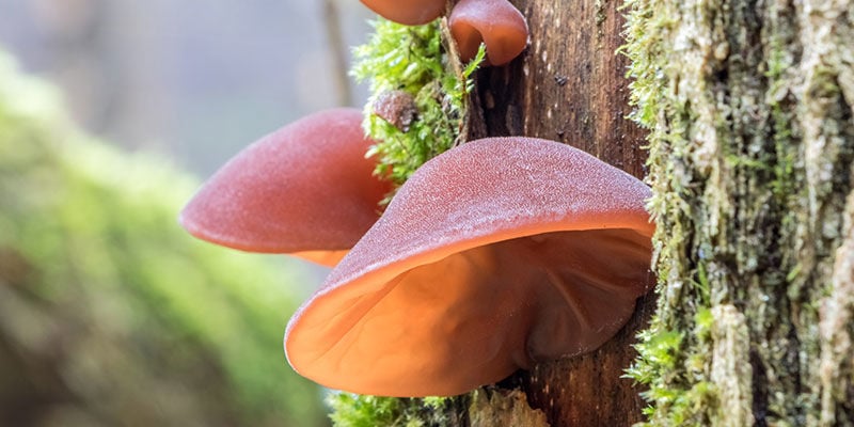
depth of the mushroom cap at (480, 272)
No need to be exact.
0.20 m

Please identify which of point (847, 353) and point (368, 208) is nearest the camera.
point (847, 353)

What depth does the camera see point (845, 254) at? No need to be exact.
0.16 m

What's the camera's distance to point (655, 211)? No need to be exact.
0.18 m

What's the distance between the mushroom cap at (480, 272) and point (655, 211)? No need to be exact.
0.03 m

